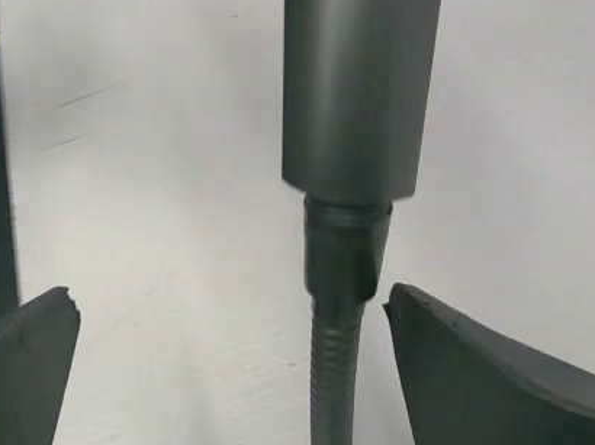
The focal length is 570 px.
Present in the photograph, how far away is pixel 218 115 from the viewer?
40.6 cm

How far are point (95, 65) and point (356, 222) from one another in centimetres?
39.2

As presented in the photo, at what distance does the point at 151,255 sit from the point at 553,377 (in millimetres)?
287

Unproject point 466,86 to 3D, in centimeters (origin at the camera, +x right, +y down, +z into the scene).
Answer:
(11.3, -9.2, 39.7)

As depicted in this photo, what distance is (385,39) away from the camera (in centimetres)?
11.4

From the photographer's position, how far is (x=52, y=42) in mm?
475

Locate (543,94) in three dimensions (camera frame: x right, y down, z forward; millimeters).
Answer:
(159, -83, 386)

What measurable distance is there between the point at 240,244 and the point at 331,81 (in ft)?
0.77

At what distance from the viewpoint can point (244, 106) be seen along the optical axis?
408 millimetres

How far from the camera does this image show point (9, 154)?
40.7cm

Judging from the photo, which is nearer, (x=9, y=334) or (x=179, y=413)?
(x=9, y=334)

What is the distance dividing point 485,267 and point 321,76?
9.19 inches

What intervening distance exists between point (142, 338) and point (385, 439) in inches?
5.58

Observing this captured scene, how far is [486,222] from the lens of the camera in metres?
0.34

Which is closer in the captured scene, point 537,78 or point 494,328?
point 494,328

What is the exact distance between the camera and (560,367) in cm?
9.6

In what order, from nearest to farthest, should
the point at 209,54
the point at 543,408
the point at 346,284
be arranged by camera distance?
the point at 543,408 → the point at 346,284 → the point at 209,54

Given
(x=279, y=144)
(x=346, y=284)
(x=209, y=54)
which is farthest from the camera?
(x=209, y=54)

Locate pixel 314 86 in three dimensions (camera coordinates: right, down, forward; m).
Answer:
(0.003, -0.028, 0.118)

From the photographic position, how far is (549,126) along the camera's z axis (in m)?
0.37

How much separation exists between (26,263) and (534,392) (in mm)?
341

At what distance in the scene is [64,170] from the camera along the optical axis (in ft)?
1.29

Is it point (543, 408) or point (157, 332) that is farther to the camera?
point (157, 332)
